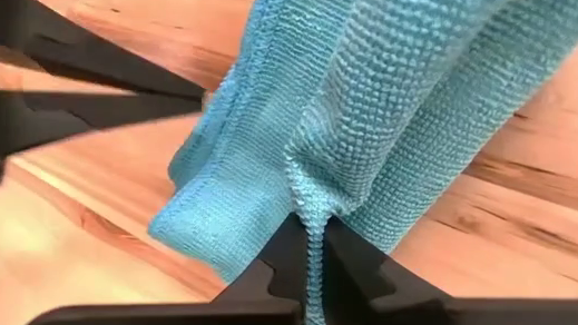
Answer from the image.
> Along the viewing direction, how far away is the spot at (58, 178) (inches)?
approx. 8.7 inches
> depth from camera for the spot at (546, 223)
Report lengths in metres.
approx. 0.108 metres
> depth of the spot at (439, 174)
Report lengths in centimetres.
approx. 11.0 centimetres
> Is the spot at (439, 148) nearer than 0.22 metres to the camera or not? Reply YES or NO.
YES
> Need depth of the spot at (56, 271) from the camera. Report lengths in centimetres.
approx. 23.4 centimetres
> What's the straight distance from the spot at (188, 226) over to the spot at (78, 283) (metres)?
approx. 0.133 metres
